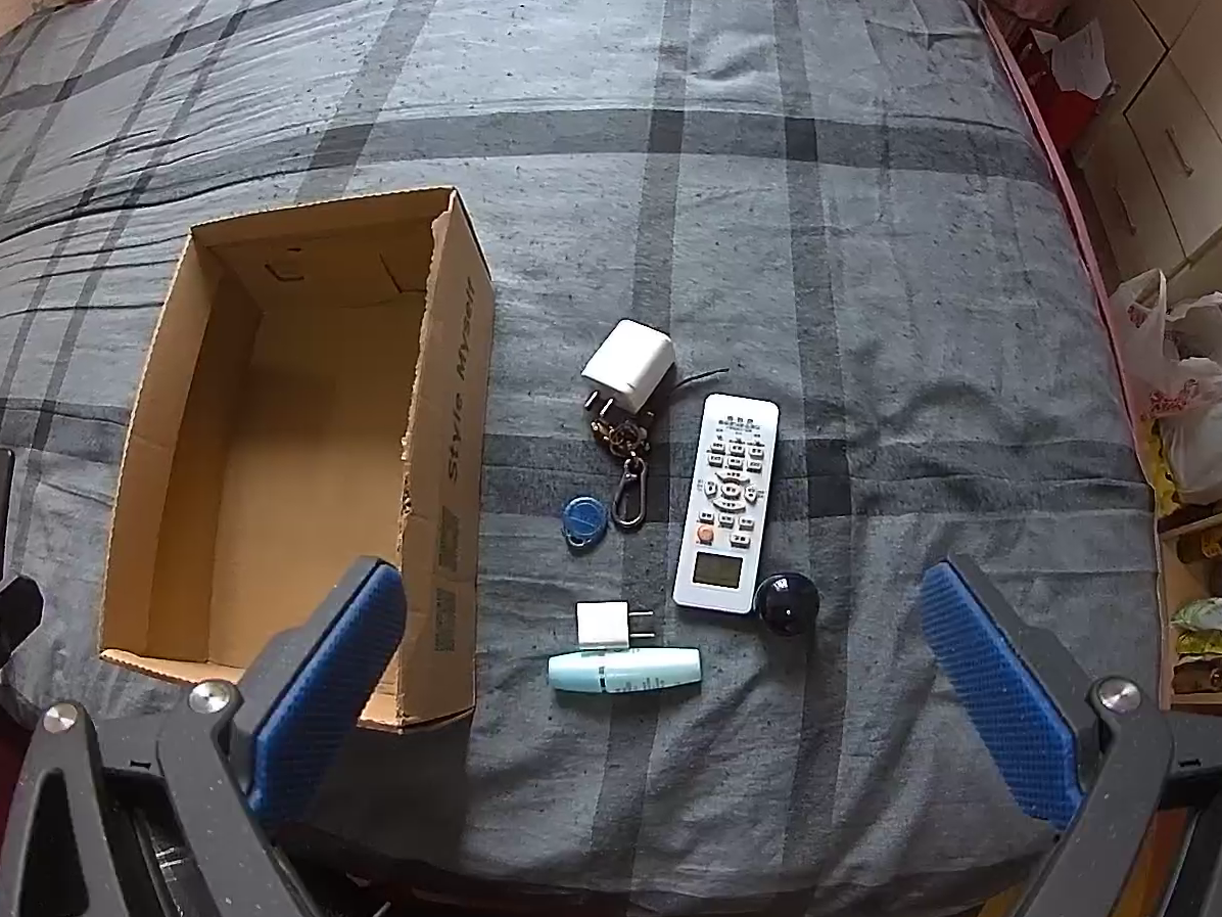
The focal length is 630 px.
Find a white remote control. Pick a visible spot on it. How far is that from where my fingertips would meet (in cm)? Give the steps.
Where the fingertips would meet: at (674, 552), depth ≈ 12.9 cm
White remote control: at (716, 577), depth ≈ 36.1 cm
Ahead = object depth - fingertip depth = 36.1 - 12.9 = 23.2 cm
Right of the fingertips ≈ 2.7 cm
Down from the fingertips ≈ 8.1 cm
Straight-line distance = √(ahead² + right² + down²) = √(23.2² + 2.7² + 8.1²) = 24.7 cm
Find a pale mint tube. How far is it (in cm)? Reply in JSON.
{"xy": [591, 670], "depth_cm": 32.8}
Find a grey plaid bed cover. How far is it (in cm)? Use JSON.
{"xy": [721, 111], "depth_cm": 52.2}
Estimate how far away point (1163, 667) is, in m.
0.33
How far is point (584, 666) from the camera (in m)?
0.33
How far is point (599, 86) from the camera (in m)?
0.54
